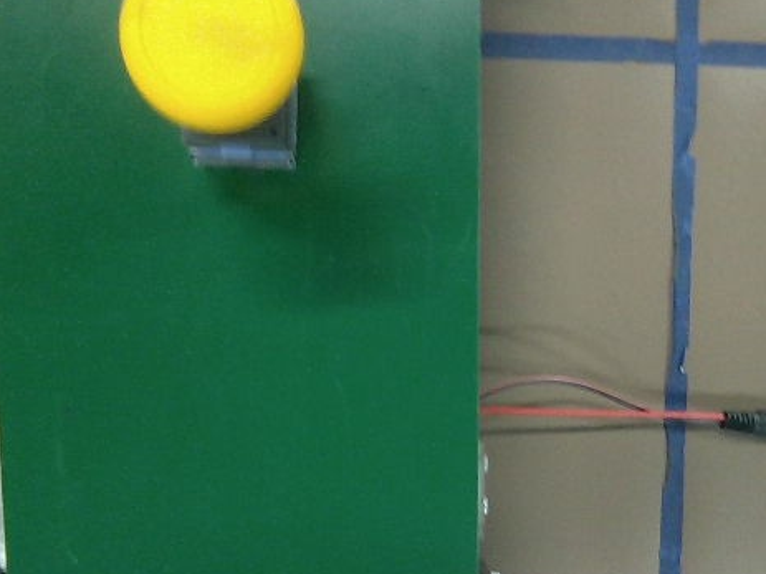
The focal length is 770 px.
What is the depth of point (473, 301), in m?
0.24
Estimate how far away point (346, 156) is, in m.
0.23
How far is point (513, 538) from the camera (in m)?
0.33
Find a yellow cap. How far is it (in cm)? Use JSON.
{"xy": [209, 17], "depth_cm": 15.7}
